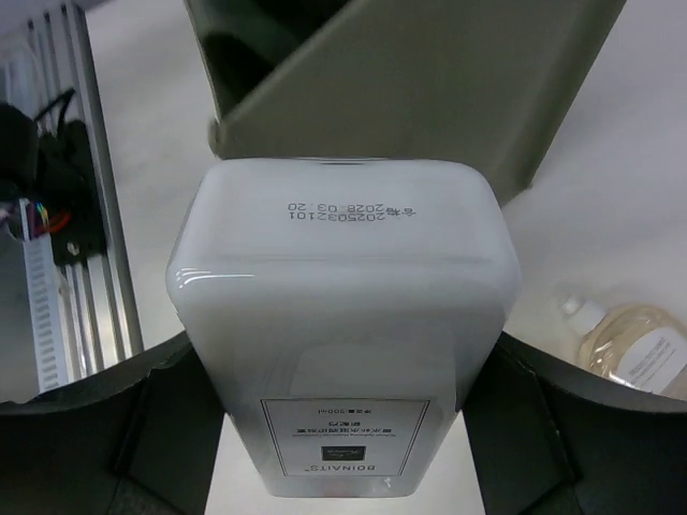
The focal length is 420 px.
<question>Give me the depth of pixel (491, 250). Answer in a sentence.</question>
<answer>The depth is 3.2 in.</answer>
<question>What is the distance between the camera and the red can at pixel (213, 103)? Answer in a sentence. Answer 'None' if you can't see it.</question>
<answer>None</answer>
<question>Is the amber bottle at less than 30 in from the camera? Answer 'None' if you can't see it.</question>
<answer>Yes.</answer>
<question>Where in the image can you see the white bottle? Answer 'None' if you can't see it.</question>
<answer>(344, 323)</answer>
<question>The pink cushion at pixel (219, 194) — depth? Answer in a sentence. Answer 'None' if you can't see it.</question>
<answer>None</answer>
